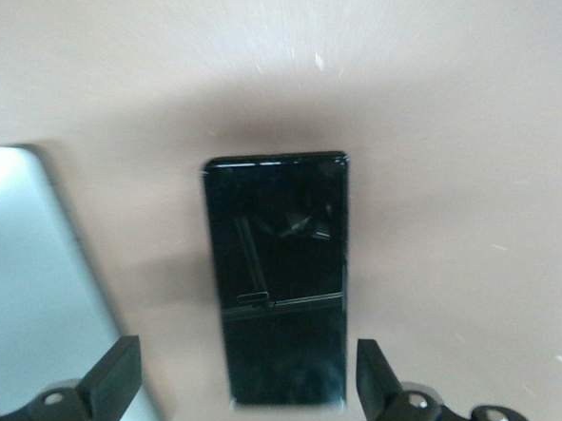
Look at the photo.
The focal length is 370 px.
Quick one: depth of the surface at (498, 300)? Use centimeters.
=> Roughly 21.0 cm from the viewpoint.
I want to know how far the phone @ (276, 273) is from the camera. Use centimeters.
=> Its depth is about 18.5 cm.
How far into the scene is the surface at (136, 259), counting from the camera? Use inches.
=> I'd say 8.0 in.
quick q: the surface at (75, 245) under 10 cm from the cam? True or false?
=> false
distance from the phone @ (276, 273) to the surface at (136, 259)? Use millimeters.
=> approx 80 mm
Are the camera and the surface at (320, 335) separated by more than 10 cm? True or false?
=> true
